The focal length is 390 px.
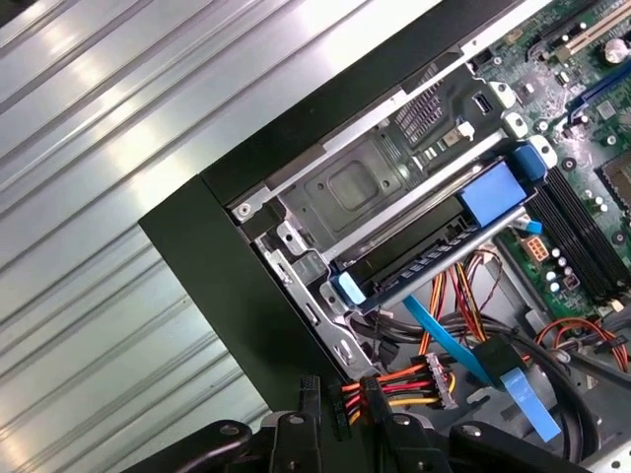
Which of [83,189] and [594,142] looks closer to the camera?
[594,142]

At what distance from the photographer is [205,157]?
1.136 feet

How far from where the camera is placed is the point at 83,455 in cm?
35.1

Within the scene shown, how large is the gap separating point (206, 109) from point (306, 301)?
0.787ft

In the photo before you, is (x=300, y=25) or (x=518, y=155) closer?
(x=518, y=155)

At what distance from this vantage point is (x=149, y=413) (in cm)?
35.0

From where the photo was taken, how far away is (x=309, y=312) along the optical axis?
17.7 cm

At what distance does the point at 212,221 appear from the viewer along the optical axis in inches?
6.77

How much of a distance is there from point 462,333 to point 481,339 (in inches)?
0.61

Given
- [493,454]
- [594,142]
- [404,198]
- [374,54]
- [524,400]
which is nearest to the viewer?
[493,454]

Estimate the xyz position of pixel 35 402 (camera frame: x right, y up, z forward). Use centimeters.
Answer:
(-25.5, -14.7, 35.1)

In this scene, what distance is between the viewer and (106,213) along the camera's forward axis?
0.349m

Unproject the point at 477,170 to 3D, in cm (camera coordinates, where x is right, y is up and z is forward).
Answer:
(8.0, 3.5, 19.2)

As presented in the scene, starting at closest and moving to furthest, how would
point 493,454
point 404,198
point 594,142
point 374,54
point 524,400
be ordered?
point 493,454, point 524,400, point 374,54, point 404,198, point 594,142

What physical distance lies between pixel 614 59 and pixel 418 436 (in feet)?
1.195

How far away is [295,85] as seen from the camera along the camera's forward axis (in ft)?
1.127

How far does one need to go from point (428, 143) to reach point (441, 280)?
100 millimetres

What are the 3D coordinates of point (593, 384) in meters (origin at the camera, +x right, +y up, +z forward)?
(0.198, -0.102, 0.275)

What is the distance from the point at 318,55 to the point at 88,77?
8.12 inches

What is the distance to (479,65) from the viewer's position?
31.4 centimetres

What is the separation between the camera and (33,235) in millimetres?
350

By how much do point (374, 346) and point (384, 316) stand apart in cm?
2.4

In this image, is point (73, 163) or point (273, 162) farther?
point (73, 163)
